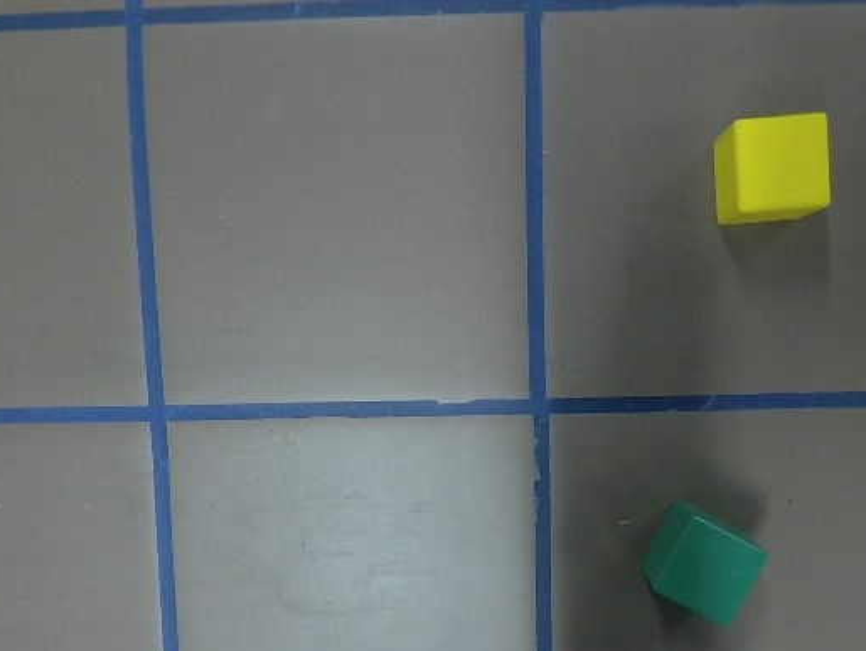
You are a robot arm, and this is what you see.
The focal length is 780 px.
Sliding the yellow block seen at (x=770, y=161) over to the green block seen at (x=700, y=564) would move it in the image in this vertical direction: down.
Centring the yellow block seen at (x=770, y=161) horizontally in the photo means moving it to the left.
